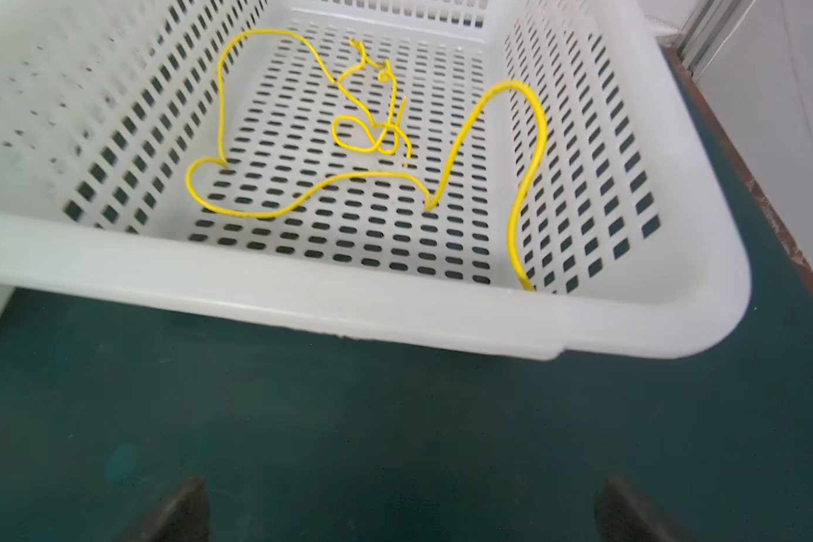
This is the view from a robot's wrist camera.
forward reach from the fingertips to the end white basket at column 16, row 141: 0.083 m
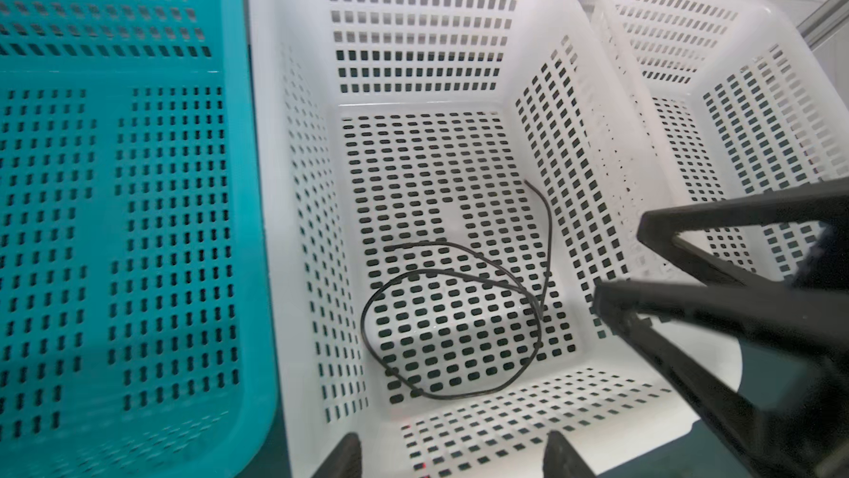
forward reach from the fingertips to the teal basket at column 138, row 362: 0.110 m
